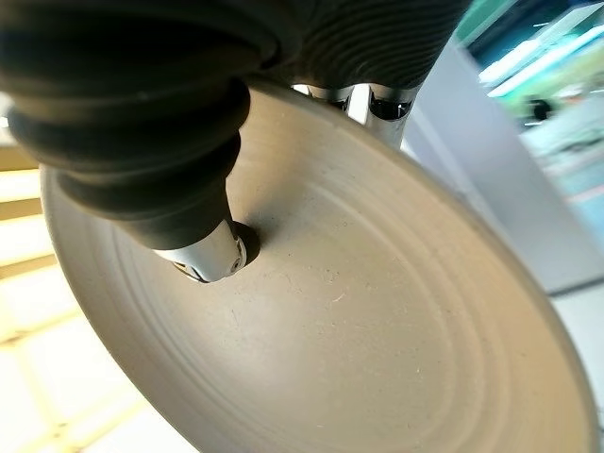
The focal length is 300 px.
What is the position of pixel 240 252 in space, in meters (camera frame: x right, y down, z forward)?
(-0.020, 0.005, 0.127)

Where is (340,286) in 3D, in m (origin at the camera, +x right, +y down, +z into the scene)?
(0.023, 0.020, 0.132)

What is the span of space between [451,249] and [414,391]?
0.267ft

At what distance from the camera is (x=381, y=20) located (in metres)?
0.067

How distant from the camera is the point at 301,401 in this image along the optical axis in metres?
0.169

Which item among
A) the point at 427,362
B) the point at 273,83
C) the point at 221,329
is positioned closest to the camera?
the point at 273,83

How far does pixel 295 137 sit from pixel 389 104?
0.055 metres

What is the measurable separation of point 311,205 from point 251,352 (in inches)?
4.07

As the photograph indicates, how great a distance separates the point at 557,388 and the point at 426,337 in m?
0.041

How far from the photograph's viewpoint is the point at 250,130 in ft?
0.316

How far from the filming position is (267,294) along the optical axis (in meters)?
0.156

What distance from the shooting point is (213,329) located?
169 millimetres

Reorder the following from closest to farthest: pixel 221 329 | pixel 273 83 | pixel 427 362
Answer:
pixel 273 83
pixel 427 362
pixel 221 329

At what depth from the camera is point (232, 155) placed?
7.2cm

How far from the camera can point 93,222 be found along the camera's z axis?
133mm

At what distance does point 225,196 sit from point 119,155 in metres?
0.040

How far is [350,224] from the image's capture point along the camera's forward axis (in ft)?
0.358

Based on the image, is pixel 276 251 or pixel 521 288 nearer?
pixel 521 288

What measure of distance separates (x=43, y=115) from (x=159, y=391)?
19.0 centimetres

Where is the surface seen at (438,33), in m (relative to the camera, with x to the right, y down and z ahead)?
(0.038, -0.053, 0.076)

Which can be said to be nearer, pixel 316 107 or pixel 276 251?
pixel 316 107

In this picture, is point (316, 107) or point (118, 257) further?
point (118, 257)

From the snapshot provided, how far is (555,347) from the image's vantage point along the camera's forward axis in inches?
3.14
